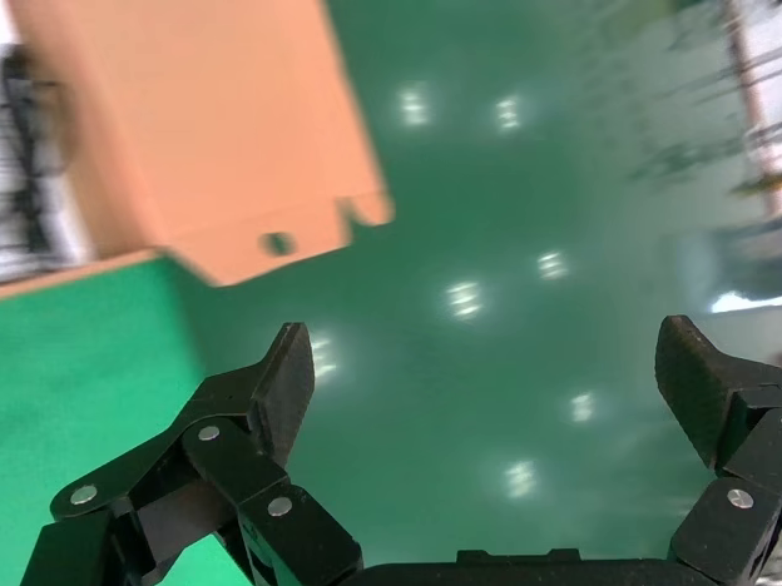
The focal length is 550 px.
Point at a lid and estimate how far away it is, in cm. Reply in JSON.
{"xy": [204, 138], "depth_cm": 40.9}
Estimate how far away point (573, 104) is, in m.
1.210
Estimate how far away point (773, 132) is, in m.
4.434
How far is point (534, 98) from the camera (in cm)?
105.1
